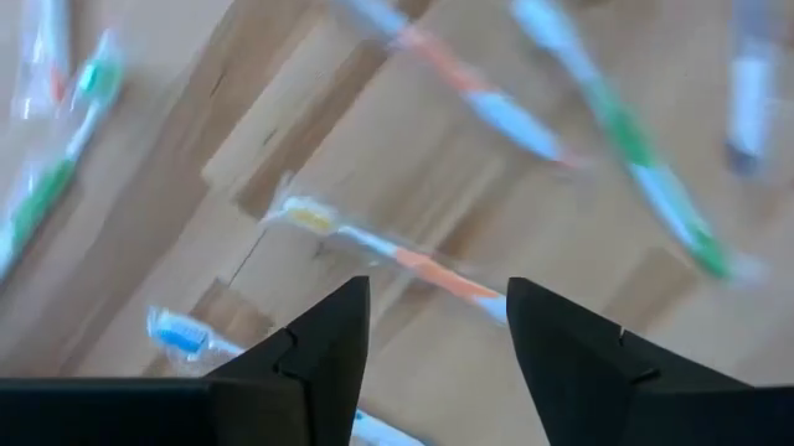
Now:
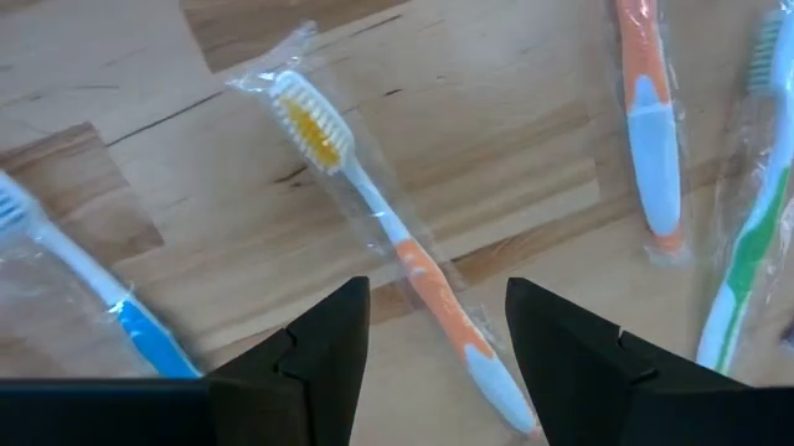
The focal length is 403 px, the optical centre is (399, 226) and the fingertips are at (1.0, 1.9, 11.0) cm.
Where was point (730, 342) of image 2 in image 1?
[691, 216]
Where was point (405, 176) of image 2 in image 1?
[377, 215]
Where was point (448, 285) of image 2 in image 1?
[442, 266]
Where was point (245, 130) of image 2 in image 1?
[284, 240]
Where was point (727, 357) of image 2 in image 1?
[699, 230]
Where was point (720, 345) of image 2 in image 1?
[684, 224]
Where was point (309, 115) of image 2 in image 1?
[306, 212]
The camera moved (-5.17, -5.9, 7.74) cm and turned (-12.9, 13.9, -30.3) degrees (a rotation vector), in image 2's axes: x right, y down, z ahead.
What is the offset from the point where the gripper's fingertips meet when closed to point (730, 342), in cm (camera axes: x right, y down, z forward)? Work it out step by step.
Match in image 1: (691, 216)
Lens distortion: small
With the camera's turn undone = (691, 216) rotated by (12.9, -13.9, 30.3) degrees = (556, 242)
Disparity in x = 556 - 730 = -174 px
Pixels from centre = 556 - 399 = 157 px
Depth = (focal length * move right - pixels from centre * move ahead) / disparity = (403 * (-5.17) - 157 * 7.74) / (-174) = (-2083.51 - 1215.18) / (-174) = -3298.69 / (-174) = 19.0 cm
Right of the camera ≈ 15.8 cm
Down from the camera ≈ 5.6 cm
From the fingertips = (right, down, depth) - fingertips = (15.8, 5.6, 19.0) - (1.0, 1.9, 11.0) = (14.8, 3.7, 8.0) cm
Between the fingers? no
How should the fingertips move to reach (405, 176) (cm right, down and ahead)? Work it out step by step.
Match in image 1: (377, 215)
Lens distortion: small
With the camera's turn undone = (377, 215) rotated by (12.9, -13.9, 30.3) degrees = (312, 86)
Disparity in x = 312 - 405 = -93 px
Pixels from centre = 312 - 399 = -87 px
Depth = (focal length * move right - pixels from centre * move ahead) / disparity = (403 * (-5.17) - (-87) * 7.74) / (-93) = (-2083.51 - (-673.38)) / (-93) = -1410.13 / (-93) = 15.2 cm
Right of the camera = (x - centre x) * depth / focal length = (405 - 399) * 15.2 / 403 = 0.2 cm
Down from the camera = (y - centre y) * depth / focal length = (176 - 226) * 15.2 / 403 = -1.9 cm
From the fingertips = (right, down, depth) - fingertips = (0.2, -1.9, 15.2) - (1.0, 1.9, 11.0) = (-0.8, -3.8, 4.2) cm
Between the fingers? no
